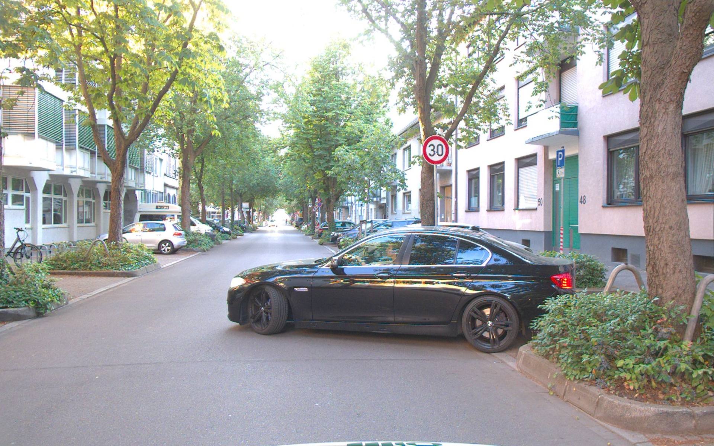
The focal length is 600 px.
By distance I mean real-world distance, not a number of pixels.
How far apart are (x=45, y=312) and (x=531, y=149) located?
17.3 m

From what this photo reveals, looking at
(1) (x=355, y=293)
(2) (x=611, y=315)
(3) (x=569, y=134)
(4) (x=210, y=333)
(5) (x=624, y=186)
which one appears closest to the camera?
(2) (x=611, y=315)

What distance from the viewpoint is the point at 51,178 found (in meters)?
27.9

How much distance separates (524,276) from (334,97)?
2989 cm

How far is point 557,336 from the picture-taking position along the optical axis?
613cm

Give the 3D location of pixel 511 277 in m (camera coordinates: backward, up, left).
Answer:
(-7.37, -0.68, -1.83)

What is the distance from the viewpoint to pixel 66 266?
16.8m

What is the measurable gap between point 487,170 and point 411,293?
20450 millimetres

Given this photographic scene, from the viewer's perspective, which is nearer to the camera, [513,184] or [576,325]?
[576,325]

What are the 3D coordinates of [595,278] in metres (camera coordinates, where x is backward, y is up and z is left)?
(-12.63, -1.19, -4.89)

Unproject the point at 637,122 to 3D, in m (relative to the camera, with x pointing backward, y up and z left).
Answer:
(-15.62, 2.42, -7.14)

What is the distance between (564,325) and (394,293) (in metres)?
2.39

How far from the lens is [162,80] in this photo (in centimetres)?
2005

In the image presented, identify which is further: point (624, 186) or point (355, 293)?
point (624, 186)

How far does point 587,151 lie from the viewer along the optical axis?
18.1m

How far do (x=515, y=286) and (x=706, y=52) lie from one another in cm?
331

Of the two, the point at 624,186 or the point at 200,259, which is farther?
the point at 200,259

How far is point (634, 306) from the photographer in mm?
5382

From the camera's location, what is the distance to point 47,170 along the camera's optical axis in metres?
25.2

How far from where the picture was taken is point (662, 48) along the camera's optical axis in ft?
17.1

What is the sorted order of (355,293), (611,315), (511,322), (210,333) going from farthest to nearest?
(210,333) → (355,293) → (511,322) → (611,315)

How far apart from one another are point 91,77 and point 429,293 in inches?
573

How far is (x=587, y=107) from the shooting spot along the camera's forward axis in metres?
18.1
